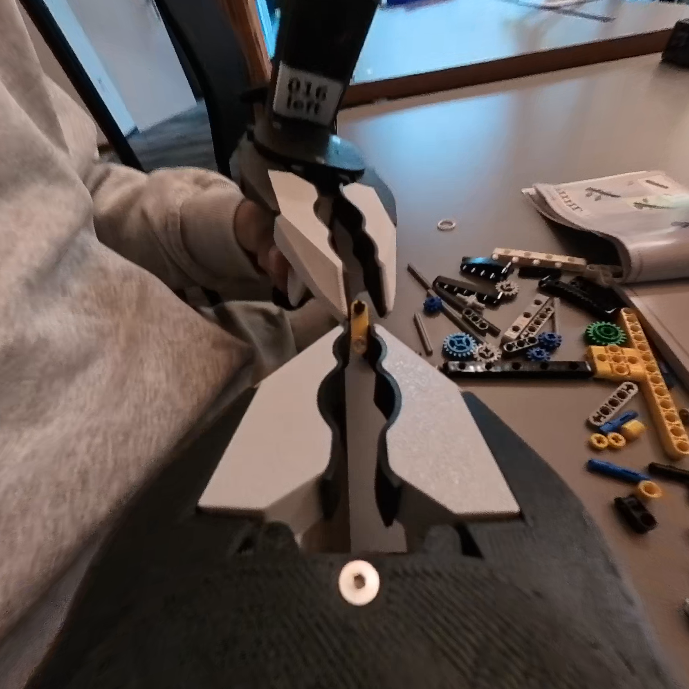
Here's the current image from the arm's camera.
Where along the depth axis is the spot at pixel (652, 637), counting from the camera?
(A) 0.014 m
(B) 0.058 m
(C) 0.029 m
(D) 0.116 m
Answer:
(D)
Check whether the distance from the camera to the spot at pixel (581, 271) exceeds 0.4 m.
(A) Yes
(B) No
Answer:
(B)
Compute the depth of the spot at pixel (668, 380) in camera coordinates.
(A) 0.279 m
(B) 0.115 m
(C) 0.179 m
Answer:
(C)
